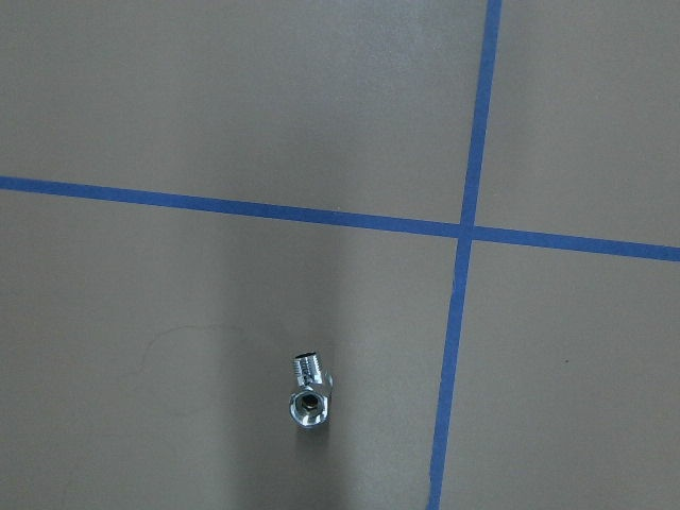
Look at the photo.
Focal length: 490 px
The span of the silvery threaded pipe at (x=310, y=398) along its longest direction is 5 cm.
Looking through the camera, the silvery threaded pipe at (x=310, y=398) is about 33 cm away.
